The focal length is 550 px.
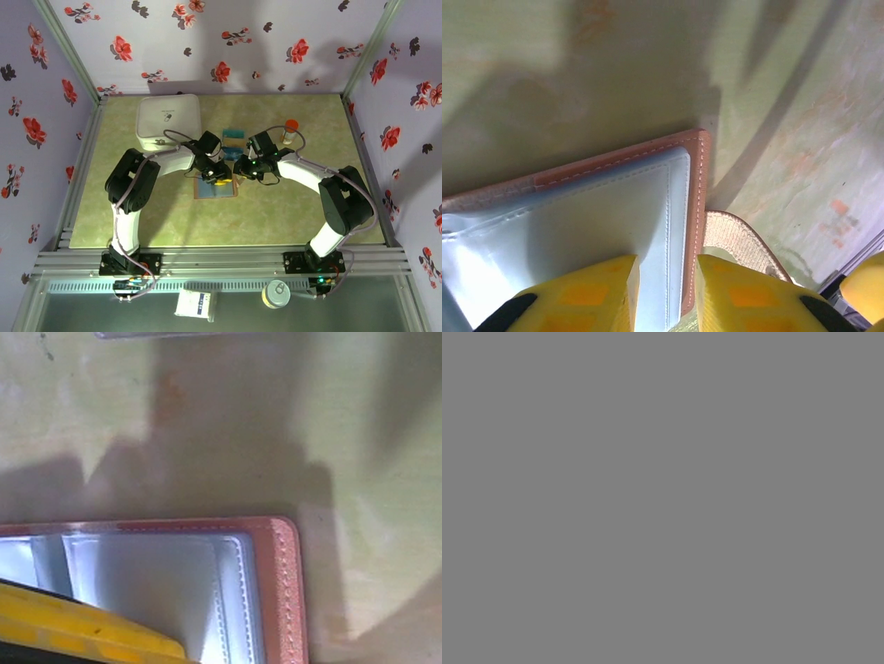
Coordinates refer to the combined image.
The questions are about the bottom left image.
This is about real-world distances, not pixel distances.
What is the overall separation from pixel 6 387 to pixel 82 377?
0.125 feet

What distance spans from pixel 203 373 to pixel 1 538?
100mm

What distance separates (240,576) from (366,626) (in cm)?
3.3

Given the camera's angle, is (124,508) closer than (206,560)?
No

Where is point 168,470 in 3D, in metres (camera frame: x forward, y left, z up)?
(0.161, 0.016, 0.008)

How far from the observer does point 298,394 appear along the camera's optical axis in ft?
0.450

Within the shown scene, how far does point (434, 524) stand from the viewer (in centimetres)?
12.5

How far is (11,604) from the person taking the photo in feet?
0.456

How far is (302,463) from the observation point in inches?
5.48

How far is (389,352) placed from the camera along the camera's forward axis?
0.410 feet

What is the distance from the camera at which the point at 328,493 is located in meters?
0.137

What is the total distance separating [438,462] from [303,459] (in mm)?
31

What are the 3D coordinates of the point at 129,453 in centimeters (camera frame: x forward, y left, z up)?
(16.8, 2.8, 1.3)

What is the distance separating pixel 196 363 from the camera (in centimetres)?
15.1

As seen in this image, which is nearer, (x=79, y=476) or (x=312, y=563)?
(x=312, y=563)

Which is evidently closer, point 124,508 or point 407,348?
point 407,348

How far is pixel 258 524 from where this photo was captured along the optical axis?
0.145 meters
